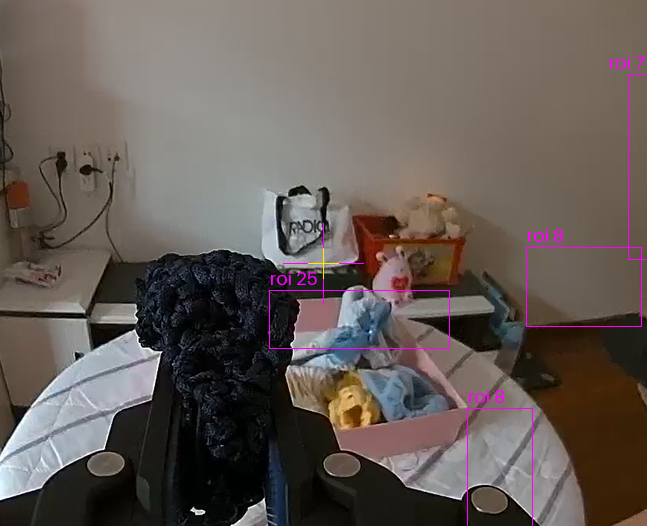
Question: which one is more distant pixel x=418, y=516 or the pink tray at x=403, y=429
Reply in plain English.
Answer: The farther one is the pink tray at x=403, y=429.

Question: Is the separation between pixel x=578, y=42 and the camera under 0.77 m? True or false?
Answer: False

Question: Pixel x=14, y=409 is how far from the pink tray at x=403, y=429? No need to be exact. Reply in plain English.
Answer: About 1.4 m.

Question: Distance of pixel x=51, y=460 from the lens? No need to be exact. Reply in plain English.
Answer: 0.4 m.

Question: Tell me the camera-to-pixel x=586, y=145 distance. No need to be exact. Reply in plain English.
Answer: Pixel x=586, y=145 sits about 1.9 m away.

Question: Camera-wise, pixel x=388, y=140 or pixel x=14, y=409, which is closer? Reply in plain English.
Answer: I'd say pixel x=14, y=409.

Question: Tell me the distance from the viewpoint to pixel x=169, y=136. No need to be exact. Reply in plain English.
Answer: I'd say 1.5 m.

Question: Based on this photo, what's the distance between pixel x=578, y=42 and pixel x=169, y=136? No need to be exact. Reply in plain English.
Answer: 1.7 m

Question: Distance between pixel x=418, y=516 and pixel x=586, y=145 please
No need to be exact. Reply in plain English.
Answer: Roughly 2.2 m in a straight line.

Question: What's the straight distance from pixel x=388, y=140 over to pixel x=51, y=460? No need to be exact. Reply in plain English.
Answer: That's roughly 1.5 m.

